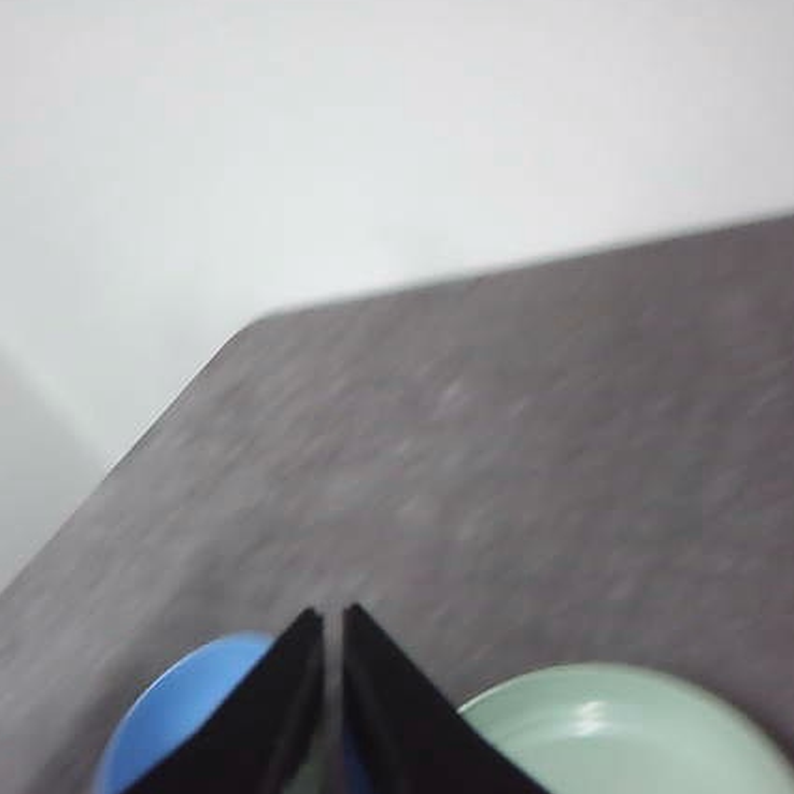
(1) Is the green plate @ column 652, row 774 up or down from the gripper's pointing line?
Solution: Down.
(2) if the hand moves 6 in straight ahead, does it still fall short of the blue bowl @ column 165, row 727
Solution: Yes.
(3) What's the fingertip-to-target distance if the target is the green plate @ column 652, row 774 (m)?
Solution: 0.324 m.
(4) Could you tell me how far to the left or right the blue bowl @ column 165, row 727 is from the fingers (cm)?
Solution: Left by 10.3 cm.
